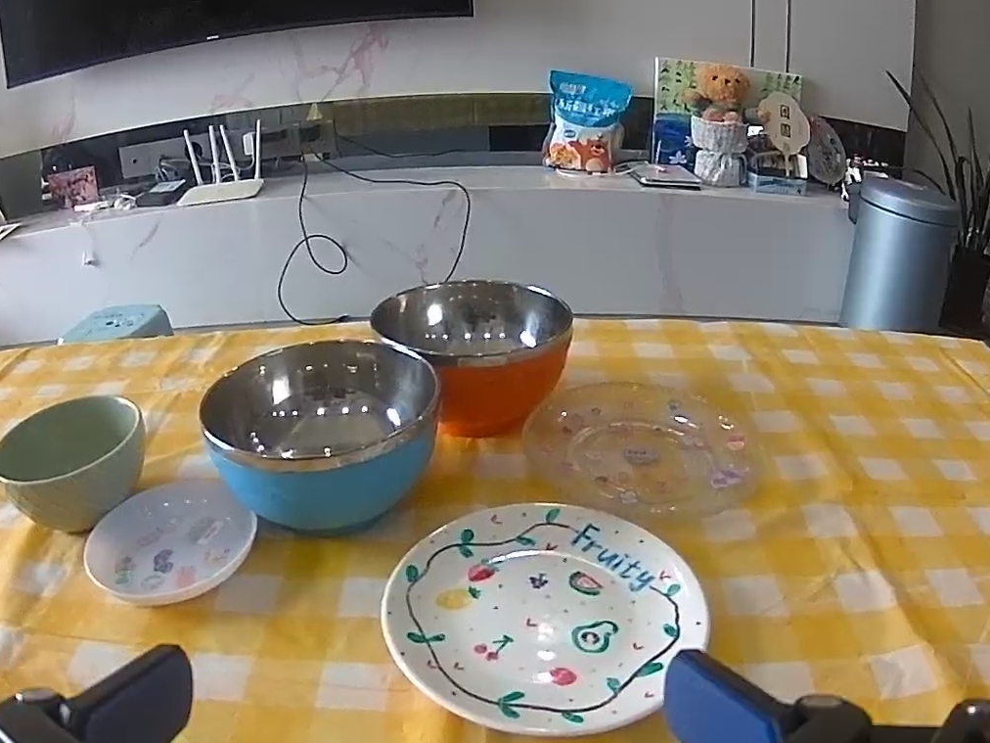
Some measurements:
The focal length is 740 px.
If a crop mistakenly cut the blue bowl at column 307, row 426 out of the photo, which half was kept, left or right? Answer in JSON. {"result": "right"}
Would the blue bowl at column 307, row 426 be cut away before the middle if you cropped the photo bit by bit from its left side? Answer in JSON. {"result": "yes"}
